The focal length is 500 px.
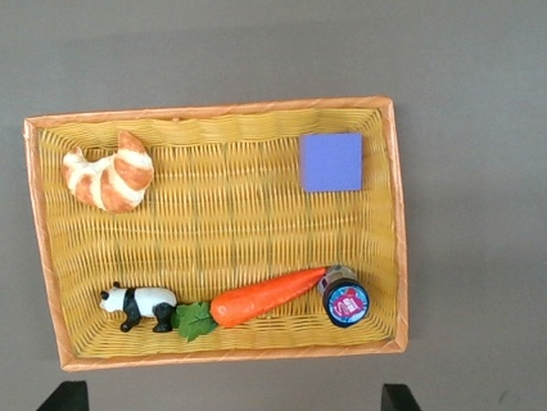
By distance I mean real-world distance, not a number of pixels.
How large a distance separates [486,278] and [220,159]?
359 millimetres

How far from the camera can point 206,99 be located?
1.935ft

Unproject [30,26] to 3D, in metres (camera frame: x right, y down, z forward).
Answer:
(-0.282, -0.207, 0.577)

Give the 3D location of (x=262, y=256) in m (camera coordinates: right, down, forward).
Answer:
(-0.013, 0.062, 0.603)

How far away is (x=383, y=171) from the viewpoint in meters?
0.55

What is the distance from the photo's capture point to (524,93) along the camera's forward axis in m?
0.60

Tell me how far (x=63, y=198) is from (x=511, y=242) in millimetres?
539

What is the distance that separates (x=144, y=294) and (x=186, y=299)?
0.05m

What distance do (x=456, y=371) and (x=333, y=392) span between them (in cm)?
16.0

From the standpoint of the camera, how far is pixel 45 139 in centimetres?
54.1

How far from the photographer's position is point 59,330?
54.9 centimetres

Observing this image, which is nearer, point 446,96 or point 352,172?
point 352,172

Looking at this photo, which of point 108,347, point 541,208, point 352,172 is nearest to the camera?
point 352,172

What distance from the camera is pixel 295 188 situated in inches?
23.53

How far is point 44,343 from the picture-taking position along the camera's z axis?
61.1cm

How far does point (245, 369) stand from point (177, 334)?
10.3 centimetres

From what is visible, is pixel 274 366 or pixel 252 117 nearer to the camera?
pixel 252 117

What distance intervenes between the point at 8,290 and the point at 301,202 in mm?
377

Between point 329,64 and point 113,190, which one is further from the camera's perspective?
point 329,64

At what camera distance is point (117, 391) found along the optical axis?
61.9cm

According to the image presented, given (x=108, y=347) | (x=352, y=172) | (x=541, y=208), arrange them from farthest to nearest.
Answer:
(x=541, y=208), (x=108, y=347), (x=352, y=172)

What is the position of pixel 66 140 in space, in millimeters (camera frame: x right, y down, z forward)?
(-234, -73, 560)

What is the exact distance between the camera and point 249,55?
1.925 ft
